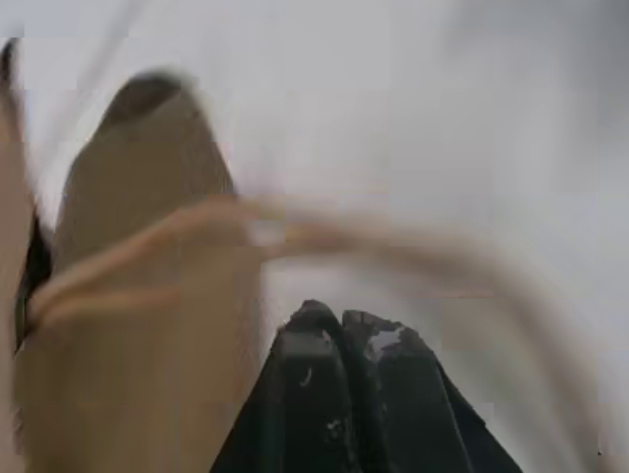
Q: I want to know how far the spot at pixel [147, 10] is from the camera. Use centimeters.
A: 37.3 centimetres.
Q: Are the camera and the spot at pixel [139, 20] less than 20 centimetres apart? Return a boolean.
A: False
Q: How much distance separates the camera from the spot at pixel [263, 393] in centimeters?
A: 7.2 centimetres.
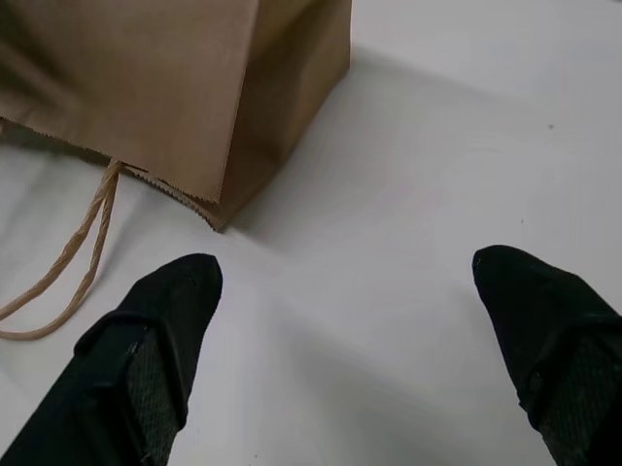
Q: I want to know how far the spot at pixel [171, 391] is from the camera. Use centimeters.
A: 7.2 centimetres.
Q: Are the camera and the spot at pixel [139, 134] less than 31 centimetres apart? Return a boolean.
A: True
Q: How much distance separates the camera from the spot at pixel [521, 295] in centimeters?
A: 8.1 centimetres.
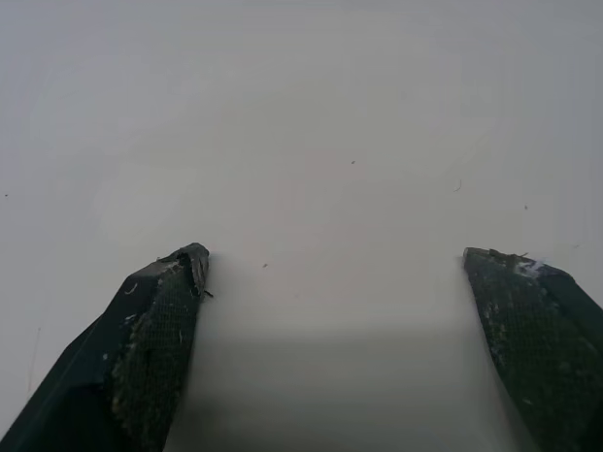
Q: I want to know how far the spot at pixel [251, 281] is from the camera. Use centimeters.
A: 10.4 centimetres.
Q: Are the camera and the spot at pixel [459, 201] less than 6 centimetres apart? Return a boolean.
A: False
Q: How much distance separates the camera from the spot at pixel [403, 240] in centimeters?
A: 10.9 centimetres.
